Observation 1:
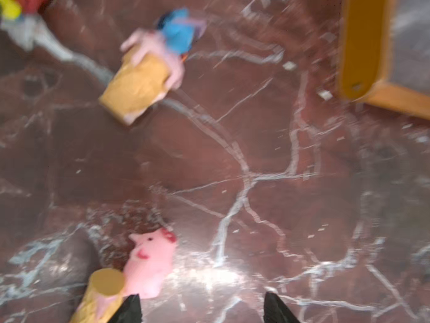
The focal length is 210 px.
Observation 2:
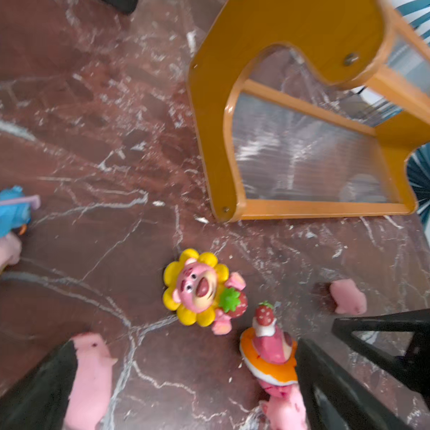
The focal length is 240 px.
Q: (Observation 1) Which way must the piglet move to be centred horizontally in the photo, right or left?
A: right
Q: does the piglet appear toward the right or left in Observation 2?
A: right
